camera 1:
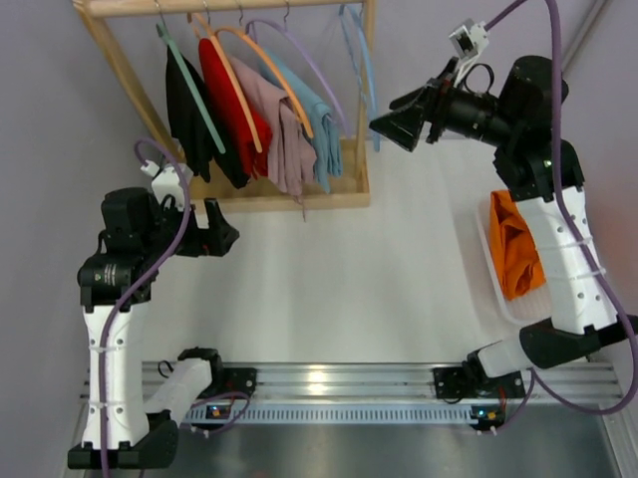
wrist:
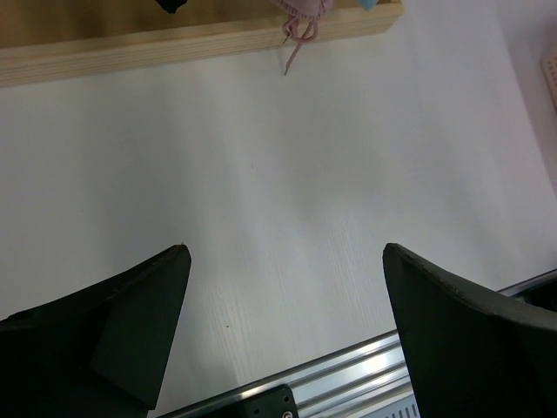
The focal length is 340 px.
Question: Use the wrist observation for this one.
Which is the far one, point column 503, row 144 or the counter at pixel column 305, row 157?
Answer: Point column 503, row 144.

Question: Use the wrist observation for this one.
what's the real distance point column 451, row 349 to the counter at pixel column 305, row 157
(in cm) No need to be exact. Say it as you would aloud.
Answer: Forty-one centimetres.

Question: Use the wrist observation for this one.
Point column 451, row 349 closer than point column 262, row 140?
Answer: Yes.

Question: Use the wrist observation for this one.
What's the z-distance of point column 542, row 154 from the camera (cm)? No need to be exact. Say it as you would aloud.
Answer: Fifty-nine centimetres.

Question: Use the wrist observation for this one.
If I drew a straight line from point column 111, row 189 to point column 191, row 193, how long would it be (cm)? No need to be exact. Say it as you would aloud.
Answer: Ten centimetres.

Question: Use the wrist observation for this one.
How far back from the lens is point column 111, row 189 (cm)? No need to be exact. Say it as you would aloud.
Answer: Forty-two centimetres.

